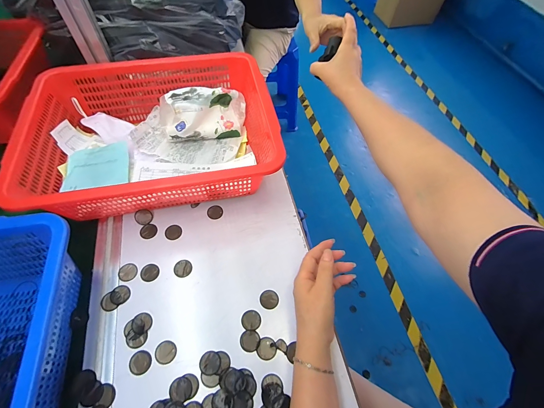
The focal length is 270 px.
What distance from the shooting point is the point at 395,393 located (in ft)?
3.086

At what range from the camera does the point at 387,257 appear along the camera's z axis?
1.190 metres

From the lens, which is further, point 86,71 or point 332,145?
point 332,145

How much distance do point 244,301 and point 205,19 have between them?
58.2 centimetres

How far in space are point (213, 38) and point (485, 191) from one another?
590 millimetres

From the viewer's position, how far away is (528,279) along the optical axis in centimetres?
19.4

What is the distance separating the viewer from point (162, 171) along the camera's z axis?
46.3cm

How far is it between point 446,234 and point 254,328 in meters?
0.266

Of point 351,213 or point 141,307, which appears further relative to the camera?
point 351,213

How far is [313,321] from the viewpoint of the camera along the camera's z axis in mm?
324

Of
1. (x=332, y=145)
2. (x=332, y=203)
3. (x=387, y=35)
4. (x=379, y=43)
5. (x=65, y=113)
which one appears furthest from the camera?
(x=387, y=35)

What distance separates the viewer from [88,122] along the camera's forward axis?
50.2 cm

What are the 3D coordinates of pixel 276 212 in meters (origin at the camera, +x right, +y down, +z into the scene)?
(0.007, 0.015, 0.476)

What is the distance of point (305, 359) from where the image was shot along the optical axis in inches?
12.21

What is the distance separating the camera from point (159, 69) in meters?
0.530

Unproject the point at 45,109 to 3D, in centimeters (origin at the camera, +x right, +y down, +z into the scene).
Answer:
(-38.2, -15.9, 44.1)

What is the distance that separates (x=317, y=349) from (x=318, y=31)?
0.554 meters

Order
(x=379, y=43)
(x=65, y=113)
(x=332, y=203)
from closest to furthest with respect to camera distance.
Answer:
(x=65, y=113), (x=332, y=203), (x=379, y=43)

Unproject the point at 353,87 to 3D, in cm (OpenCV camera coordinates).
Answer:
(12.8, -18.4, 42.9)

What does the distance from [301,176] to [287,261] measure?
831 millimetres

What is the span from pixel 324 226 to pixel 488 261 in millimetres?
969

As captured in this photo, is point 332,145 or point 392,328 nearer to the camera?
point 392,328

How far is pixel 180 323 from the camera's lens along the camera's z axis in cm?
36.9
